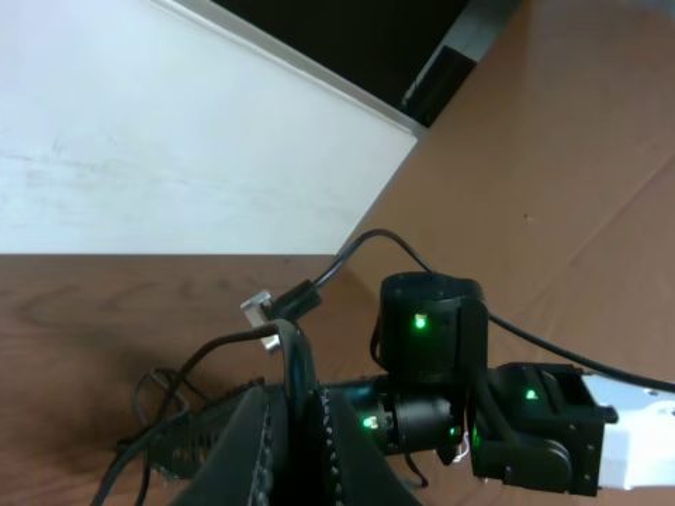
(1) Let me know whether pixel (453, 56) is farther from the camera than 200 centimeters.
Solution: no
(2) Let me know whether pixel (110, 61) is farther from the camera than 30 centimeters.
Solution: yes
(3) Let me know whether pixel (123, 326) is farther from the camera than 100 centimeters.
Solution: no
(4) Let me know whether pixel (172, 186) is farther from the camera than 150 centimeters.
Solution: no
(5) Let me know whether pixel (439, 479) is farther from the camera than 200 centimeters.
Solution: no
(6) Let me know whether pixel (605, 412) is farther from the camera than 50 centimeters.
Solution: no
